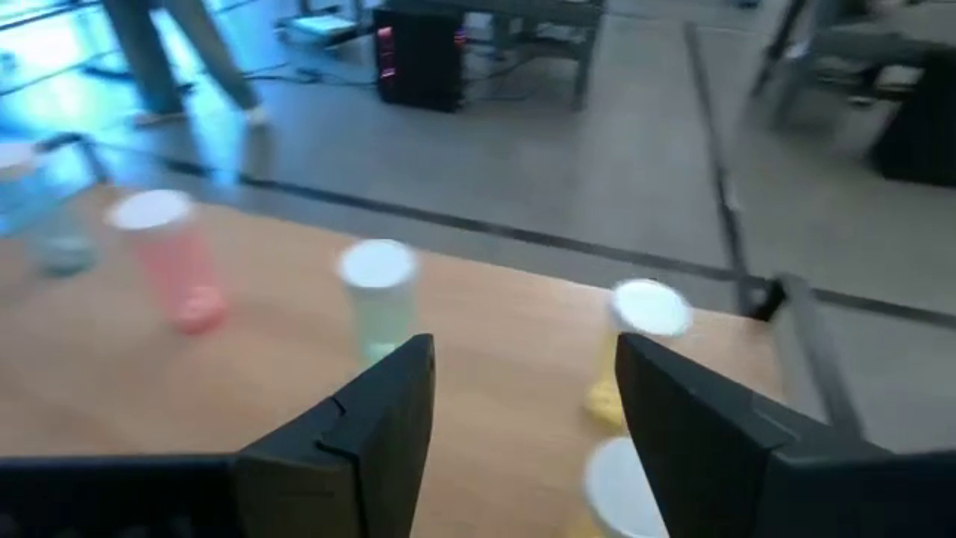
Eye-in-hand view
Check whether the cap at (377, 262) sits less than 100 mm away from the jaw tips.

Yes

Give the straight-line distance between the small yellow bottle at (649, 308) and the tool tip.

Roughly 69 mm

